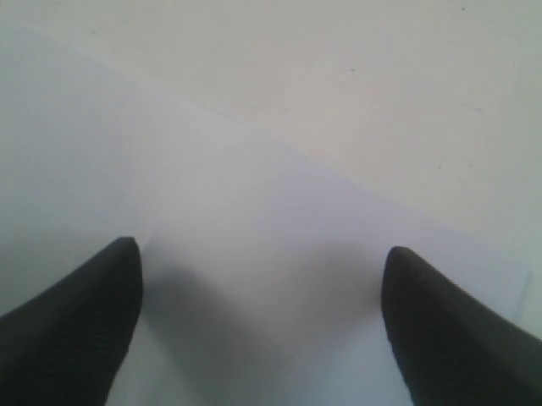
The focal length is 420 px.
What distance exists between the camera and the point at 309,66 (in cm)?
14.7

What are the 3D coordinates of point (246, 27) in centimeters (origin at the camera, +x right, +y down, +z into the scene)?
(-0.8, -5.6, 14.9)

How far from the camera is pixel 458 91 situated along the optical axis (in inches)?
5.83

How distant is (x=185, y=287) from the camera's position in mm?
133

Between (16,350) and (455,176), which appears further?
(455,176)

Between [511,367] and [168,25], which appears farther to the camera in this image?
[168,25]

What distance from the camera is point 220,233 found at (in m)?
0.136

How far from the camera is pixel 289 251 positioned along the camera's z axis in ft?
0.447

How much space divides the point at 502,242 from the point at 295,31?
0.331 feet

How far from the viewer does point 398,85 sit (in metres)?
0.148

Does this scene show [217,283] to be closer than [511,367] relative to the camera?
No

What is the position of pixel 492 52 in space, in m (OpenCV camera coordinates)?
(0.080, -0.048, 0.151)

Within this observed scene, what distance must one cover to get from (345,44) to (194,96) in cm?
5.7

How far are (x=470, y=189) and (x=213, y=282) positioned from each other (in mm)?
91

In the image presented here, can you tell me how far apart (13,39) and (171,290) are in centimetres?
10.2

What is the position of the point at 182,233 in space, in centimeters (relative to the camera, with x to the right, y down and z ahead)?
(-2.8, 1.6, 13.6)

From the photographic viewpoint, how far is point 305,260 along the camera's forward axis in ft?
0.446

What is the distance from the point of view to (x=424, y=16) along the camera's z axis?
0.152 meters

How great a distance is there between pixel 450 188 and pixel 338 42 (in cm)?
6.4

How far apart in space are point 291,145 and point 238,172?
0.067ft

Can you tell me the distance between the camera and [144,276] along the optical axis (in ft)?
0.350
